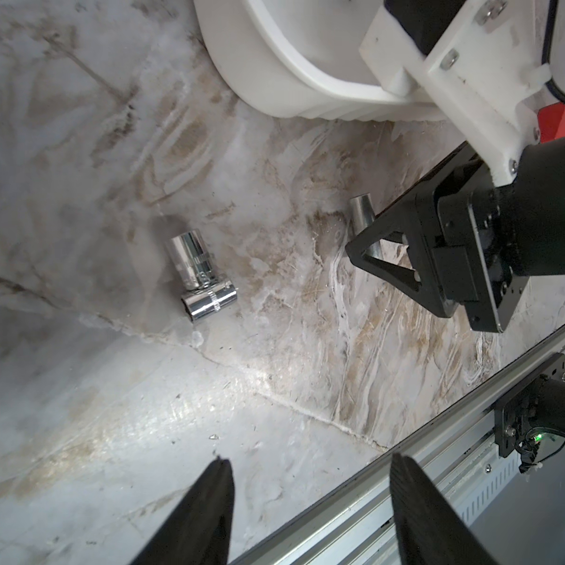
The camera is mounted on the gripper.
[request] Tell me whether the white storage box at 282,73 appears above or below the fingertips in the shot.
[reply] above
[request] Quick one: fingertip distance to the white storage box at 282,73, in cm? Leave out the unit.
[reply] 14.0
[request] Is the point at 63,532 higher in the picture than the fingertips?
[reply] no
